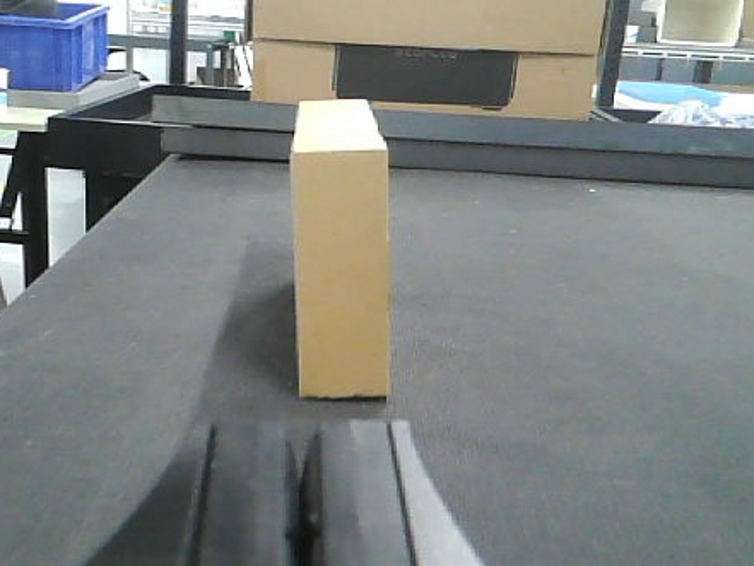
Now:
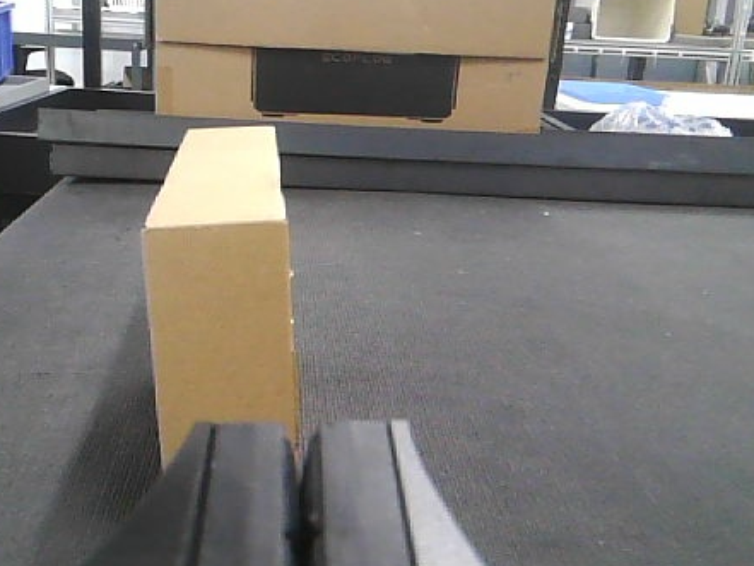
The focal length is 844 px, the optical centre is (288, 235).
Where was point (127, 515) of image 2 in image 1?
[263, 367]
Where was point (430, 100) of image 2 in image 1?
[490, 90]
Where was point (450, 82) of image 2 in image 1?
[509, 75]
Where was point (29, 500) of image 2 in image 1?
[193, 356]
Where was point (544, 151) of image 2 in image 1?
[591, 136]
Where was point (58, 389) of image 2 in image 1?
[199, 295]
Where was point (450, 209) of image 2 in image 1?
[506, 185]
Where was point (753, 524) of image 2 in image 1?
[725, 393]
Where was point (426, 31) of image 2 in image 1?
[488, 30]
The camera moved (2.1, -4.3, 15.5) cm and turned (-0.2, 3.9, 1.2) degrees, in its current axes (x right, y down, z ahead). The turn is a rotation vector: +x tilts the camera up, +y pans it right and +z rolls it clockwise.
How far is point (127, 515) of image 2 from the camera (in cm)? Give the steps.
In image 1: (263, 367)
Lens distortion: small
Corrected for the turn = (263, 367) rotated by (0.2, -3.9, -1.2) degrees = (208, 366)
Parallax in y = 366 - 515 = -149 px
Pixels from centre = 366 - 235 = 131 px
Depth = (focal length × move down - pixels from centre × move ahead) / parallax = (844 × (-4.3) - 131 × 15.5) / (-149) = (-3629.2 - 2030.5) / (-149) = -5659.7 / (-149) = 38.0 cm
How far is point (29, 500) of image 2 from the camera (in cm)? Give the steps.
In image 1: (193, 356)
Lens distortion: small
Corrected for the turn = (193, 356) rotated by (0.2, -3.9, -1.2) degrees = (137, 357)
Parallax in y = 357 - 500 = -143 px
Pixels from centre = 357 - 235 = 122 px
Depth = (focal length × move down - pixels from centre × move ahead) / parallax = (844 × (-4.3) - 122 × 15.5) / (-143) = (-3629.2 - 1891) / (-143) = -5520.2 / (-143) = 38.6 cm
